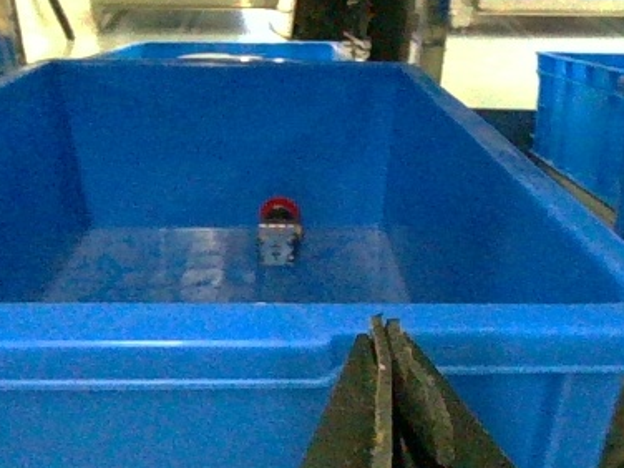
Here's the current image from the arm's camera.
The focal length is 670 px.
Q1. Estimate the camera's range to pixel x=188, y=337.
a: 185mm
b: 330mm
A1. a: 185mm

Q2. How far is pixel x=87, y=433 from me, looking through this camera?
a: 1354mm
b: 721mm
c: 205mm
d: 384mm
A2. c: 205mm

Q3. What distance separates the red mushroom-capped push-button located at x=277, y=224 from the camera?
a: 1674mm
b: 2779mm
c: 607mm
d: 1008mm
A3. c: 607mm

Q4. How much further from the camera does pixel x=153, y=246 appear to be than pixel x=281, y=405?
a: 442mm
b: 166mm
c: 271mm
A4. a: 442mm

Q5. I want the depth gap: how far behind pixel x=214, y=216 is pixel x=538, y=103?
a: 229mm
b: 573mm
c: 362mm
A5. c: 362mm

